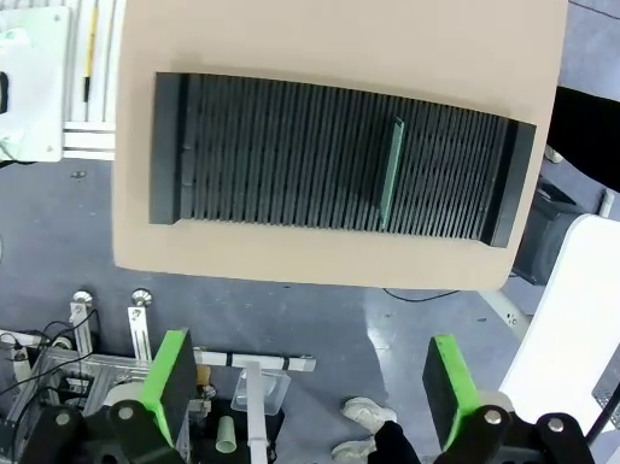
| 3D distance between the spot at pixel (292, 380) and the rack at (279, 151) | 151.8 cm |
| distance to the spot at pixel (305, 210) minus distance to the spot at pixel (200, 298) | -106.4 cm |
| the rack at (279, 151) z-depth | 50.6 cm |
